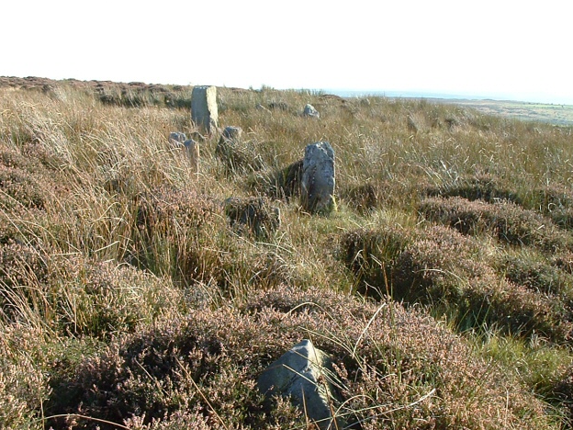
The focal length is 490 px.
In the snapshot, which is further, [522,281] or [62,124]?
[62,124]

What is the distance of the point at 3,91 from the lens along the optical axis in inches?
565

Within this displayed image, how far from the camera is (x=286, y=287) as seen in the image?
11.4ft

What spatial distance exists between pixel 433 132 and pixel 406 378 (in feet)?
36.6

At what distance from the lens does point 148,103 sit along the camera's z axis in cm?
1722

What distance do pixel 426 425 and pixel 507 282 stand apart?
2397mm

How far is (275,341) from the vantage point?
8.72ft

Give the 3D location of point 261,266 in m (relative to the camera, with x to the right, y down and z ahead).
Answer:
(-0.21, 0.42, 4.01)

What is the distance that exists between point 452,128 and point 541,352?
11.1 metres

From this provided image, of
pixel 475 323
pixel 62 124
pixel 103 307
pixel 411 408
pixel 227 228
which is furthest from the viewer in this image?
pixel 62 124

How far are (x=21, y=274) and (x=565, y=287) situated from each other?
172 inches

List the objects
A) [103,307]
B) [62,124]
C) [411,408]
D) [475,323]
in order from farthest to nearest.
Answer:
1. [62,124]
2. [475,323]
3. [103,307]
4. [411,408]

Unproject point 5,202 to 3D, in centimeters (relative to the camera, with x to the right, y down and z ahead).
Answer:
(-264, -12, 464)

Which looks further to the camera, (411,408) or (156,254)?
(156,254)

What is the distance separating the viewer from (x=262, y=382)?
246 centimetres

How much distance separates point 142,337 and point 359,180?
219 inches

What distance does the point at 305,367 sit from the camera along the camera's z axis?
94.2 inches

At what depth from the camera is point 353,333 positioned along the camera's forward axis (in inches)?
108

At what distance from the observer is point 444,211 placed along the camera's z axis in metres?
6.20

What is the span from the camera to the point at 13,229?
4.05 meters

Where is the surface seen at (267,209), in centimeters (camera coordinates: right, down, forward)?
(-19, -5, 510)

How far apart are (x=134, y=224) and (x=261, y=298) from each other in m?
1.65
